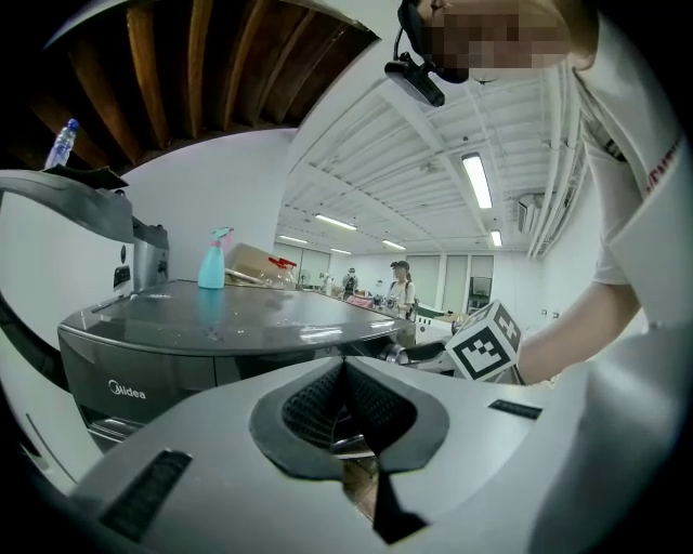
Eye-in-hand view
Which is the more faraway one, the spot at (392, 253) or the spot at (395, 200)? The spot at (392, 253)
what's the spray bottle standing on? it's standing on top of the dark, shiny midea appliance.
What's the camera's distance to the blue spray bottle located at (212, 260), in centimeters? Roughly 42 cm
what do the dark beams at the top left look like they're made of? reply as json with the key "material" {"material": "wood"}
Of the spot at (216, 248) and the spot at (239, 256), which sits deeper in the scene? The spot at (239, 256)
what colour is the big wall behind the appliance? the wall is white.
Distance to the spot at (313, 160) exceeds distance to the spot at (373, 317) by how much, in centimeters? Roughly 176 cm
